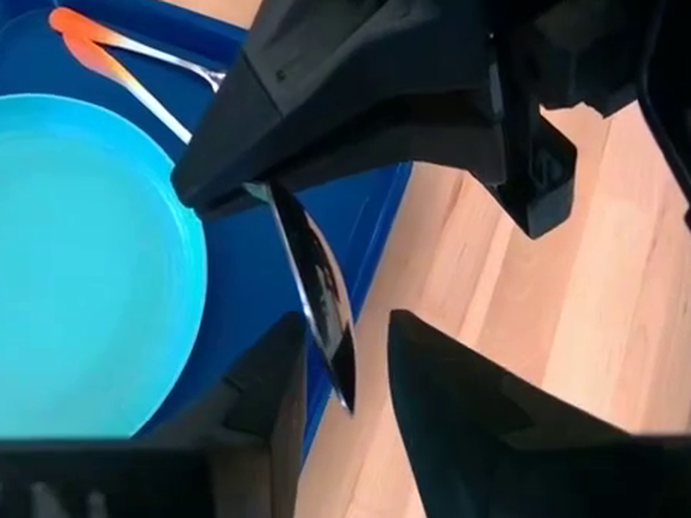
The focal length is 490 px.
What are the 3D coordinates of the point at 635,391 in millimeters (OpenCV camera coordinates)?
(190, 87, 344)

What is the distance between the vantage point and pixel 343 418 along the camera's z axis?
1.062 feet

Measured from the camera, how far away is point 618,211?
371 mm

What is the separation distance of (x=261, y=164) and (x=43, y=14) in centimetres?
36.9

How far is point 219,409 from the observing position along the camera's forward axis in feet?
0.20

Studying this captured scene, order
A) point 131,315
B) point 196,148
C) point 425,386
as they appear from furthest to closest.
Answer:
point 131,315 → point 196,148 → point 425,386

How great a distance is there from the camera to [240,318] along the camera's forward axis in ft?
1.07

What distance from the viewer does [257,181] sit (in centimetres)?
11.6

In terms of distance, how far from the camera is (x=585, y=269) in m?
0.36

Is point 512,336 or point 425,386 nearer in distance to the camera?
point 425,386

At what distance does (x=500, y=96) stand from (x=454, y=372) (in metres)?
0.07

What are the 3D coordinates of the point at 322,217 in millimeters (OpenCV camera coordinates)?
(-17, -29, 347)

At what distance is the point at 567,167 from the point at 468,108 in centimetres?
5.4

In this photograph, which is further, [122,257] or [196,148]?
[122,257]

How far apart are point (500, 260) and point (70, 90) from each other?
0.34 m

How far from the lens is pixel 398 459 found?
1.054 ft

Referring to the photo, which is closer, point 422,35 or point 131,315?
point 422,35

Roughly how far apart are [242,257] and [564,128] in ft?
0.83

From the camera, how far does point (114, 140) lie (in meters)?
0.32

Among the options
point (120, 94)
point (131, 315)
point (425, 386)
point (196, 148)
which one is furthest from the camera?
point (120, 94)

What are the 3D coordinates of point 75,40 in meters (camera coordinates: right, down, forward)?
(-0.207, -0.168, 0.358)

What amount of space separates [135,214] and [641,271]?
352 mm

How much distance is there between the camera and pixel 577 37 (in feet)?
0.33
